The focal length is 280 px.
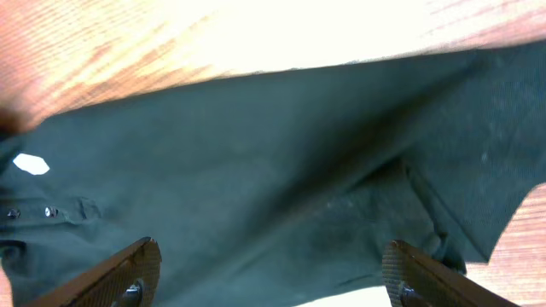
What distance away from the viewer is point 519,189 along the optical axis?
19.0 centimetres

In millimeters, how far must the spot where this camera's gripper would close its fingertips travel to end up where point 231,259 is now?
189

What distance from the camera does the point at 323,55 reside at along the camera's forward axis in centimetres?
20.2

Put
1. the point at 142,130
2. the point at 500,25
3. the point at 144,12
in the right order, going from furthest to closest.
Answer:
the point at 142,130 → the point at 144,12 → the point at 500,25

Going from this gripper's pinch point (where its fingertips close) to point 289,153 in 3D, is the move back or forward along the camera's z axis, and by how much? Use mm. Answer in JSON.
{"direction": "forward", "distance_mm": 133}

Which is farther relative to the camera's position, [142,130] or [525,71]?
[142,130]

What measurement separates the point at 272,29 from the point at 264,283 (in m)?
0.225

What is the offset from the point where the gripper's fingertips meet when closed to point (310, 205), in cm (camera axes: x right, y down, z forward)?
(3.3, 1.0, 13.8)

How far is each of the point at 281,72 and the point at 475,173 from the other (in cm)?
15.8

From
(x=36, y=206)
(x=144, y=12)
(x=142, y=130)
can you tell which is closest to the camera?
(x=144, y=12)

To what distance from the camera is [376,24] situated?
0.188 m

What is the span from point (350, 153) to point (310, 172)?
0.036m

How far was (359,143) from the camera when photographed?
21.1 cm

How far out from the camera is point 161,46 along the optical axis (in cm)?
23.5

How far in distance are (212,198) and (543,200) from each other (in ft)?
0.828

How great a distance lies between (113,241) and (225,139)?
0.612ft

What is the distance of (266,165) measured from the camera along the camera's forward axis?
0.237m

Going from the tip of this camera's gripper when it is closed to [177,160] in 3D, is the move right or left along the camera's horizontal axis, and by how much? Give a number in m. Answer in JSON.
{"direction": "left", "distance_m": 0.087}

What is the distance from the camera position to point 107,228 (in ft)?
0.993

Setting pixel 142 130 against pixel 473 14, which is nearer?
pixel 473 14

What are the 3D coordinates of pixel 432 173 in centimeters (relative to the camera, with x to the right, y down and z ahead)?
(11.9, 1.6, 20.2)

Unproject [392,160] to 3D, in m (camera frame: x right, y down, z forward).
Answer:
(0.091, 0.006, 0.207)

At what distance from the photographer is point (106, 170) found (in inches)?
11.13

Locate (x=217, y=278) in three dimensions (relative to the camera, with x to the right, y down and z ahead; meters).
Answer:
(-0.053, 0.126, 0.275)

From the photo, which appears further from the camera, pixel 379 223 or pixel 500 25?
pixel 379 223

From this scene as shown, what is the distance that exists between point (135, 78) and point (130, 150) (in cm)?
6.9

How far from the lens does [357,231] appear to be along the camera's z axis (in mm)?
229
